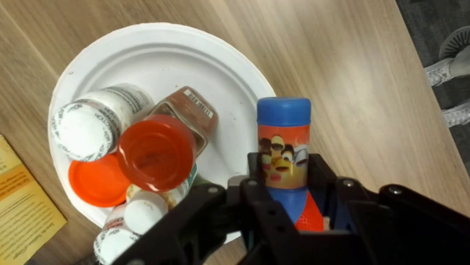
Q1. For a narrow frame that holds only half the photo, right or left, which half should go in so the orange lid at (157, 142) is included? Answer in JSON.
A1. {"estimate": "left"}

Q2. Would taping a card over the right half of the image leave the orange lid mostly uncovered? Answer in JSON.
A2. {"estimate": "yes"}

